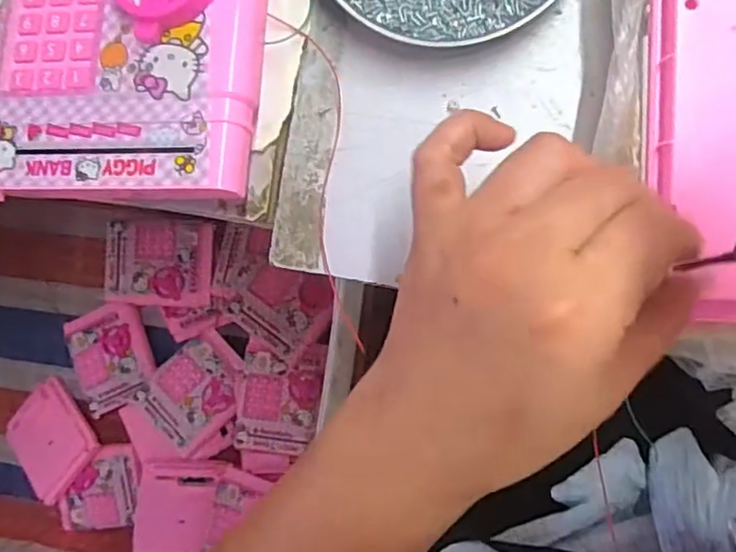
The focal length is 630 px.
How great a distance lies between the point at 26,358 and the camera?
1103mm

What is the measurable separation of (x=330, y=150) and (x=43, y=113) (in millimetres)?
136

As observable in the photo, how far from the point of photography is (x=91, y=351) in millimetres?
1011

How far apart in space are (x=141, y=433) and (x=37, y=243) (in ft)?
1.183

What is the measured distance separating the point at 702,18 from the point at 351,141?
16.3 cm

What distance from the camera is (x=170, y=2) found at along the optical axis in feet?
0.895

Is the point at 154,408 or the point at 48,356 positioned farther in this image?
the point at 48,356

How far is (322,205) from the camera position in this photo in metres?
0.323

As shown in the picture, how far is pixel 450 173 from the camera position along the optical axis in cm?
21.2

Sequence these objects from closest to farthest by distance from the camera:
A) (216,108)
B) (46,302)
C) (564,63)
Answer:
1. (216,108)
2. (564,63)
3. (46,302)

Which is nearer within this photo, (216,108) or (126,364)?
(216,108)

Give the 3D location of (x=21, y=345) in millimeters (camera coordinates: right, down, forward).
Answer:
(-598, 118, 1092)

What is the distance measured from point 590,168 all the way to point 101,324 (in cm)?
96.9

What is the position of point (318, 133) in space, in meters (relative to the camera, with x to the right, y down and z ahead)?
(-0.025, -0.074, 0.320)

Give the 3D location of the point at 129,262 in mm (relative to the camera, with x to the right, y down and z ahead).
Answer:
(-362, -22, 951)

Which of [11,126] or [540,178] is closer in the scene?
[540,178]

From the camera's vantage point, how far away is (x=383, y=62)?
0.312 metres

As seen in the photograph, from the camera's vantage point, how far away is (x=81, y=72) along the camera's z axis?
0.287 metres

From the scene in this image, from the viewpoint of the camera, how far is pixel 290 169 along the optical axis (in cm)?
32.3

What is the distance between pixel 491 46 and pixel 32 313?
102.6 centimetres

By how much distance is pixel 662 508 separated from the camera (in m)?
0.346

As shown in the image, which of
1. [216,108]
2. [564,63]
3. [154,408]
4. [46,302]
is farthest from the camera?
[46,302]

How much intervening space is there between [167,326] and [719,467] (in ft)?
2.694
